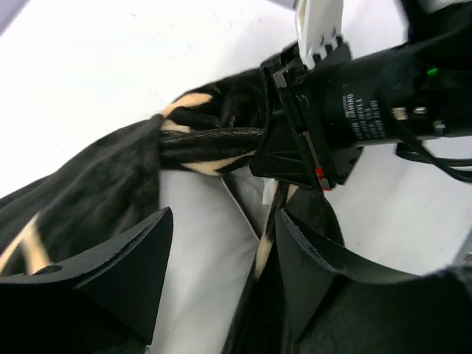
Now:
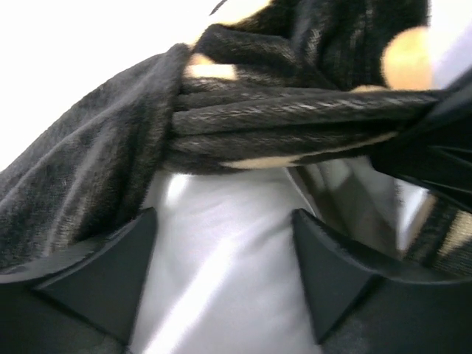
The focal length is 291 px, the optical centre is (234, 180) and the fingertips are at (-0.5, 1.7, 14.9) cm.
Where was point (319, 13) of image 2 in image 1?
[234, 108]
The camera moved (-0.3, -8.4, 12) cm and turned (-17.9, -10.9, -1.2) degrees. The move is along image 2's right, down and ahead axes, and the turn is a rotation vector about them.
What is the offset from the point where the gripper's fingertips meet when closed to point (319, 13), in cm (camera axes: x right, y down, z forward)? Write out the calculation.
In image 1: (234, 108)
Lens distortion: too large to triangulate
Estimated depth ≈ 18.6 cm
Right of the camera = (x − centre x) × depth / focal length = (319 − 234) × 18.6 / 291 = 5.4 cm
Down from the camera = (y − centre y) × depth / focal length = (13 − 180) × 18.6 / 291 = -10.7 cm
Offset = (right, down, depth) − fingertips = (5.4, -10.7, 18.6) − (-0.5, 1.7, 14.9) = (5.9, -12.4, 3.7) cm
Between the fingers? no
